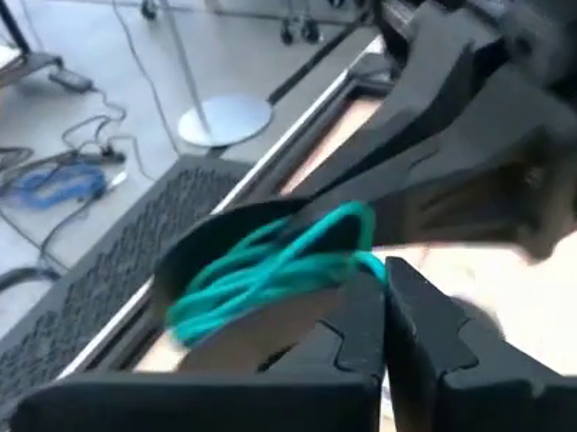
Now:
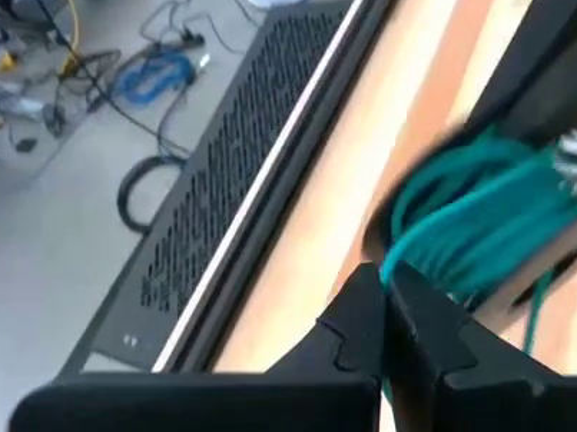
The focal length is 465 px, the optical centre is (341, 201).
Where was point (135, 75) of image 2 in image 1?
[40, 177]
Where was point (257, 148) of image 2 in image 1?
[122, 296]
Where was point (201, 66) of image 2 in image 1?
[113, 184]
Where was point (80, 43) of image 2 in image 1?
out of view
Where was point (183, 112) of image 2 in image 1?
[80, 225]
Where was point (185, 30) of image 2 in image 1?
[107, 146]
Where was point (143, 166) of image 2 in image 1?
[12, 278]
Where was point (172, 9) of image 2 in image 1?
[102, 123]
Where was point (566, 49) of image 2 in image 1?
moved
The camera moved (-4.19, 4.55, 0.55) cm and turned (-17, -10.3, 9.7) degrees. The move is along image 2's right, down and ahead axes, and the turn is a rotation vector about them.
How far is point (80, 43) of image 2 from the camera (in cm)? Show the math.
Match in image 1: out of view, so can't triangulate
Depth ≈ 219.0 cm
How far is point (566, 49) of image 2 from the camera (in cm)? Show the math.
Match in image 1: it moved, so can't triangulate
Depth ≈ 10.5 cm
